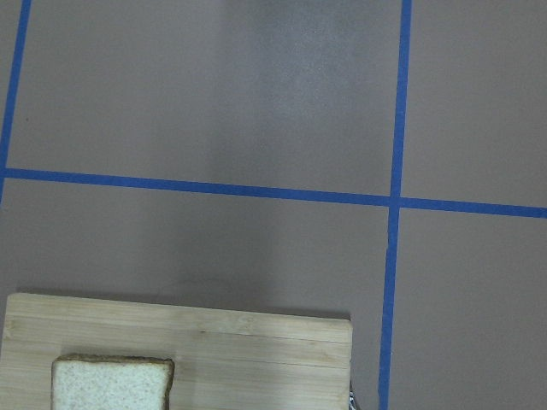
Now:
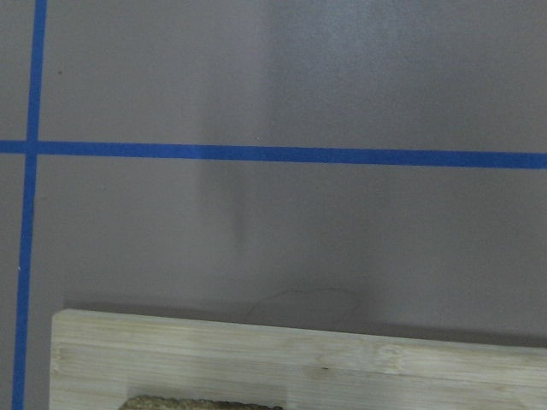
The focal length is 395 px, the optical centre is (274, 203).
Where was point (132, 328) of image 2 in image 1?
[68, 305]
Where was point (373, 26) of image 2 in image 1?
[247, 106]
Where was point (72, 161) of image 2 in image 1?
[31, 184]
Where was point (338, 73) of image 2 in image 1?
[224, 135]
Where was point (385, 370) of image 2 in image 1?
[242, 332]
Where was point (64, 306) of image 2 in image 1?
[17, 290]
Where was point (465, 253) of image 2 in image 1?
[299, 256]
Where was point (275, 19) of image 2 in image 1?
[184, 96]
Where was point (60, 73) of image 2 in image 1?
[27, 120]
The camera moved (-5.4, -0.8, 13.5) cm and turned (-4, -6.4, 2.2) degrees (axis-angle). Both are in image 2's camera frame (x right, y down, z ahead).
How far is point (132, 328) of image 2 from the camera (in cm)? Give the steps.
Same point in image 1: (68, 305)
Lens distortion: small
Without the rotation = (68, 305) rotated by (4, 6.4, -2.2) degrees = (127, 278)
Disparity in y = 278 − 328 = -50 px
Pixels from centre = 278 − 203 = 75 px
Depth = (focal length × move down − pixels from centre × move ahead) ÷ disparity = (395 × (-0.8) − 75 × 13.5) ÷ (-50) = (-316 − 1012.5) ÷ (-50) = -1328.5 ÷ (-50) = 26.6 cm
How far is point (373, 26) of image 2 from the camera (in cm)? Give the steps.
Same point in image 1: (247, 106)
Lens distortion: small
Without the rotation = (247, 106) rotated by (4, 6.4, -2.2) degrees = (287, 77)
Disparity in x = 287 − 373 = -86 px
Pixels from centre = 287 − 274 = 13 px
Depth = (focal length × move right − pixels from centre × move ahead) ÷ disparity = (395 × (-5.4) − 13 × 13.5) ÷ (-86) = (-2133 − 175.5) ÷ (-86) = -2308.5 ÷ (-86) = 26.8 cm
